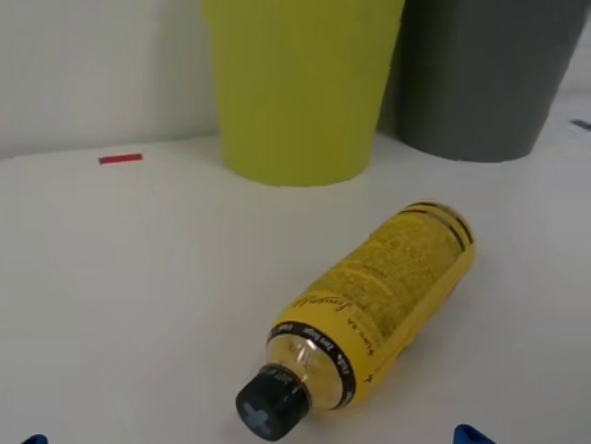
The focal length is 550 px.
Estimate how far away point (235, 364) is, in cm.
33.3
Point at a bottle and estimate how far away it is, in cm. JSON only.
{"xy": [355, 321], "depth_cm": 27.3}
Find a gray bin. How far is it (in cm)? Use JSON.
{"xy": [490, 21], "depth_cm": 50.0}
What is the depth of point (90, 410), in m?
0.306
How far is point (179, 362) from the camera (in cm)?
33.5
